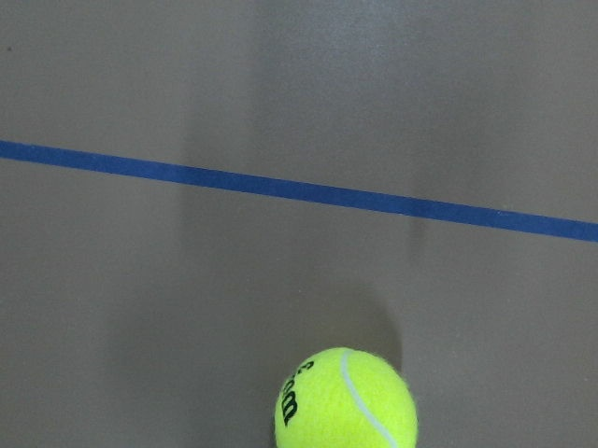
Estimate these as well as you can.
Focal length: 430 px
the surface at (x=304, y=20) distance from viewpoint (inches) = 9.1
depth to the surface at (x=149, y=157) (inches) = 9.4
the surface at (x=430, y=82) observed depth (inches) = 9.1
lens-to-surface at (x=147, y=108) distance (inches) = 9.4
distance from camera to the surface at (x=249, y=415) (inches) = 9.7
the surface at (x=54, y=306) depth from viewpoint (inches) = 9.7
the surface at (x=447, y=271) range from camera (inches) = 9.4
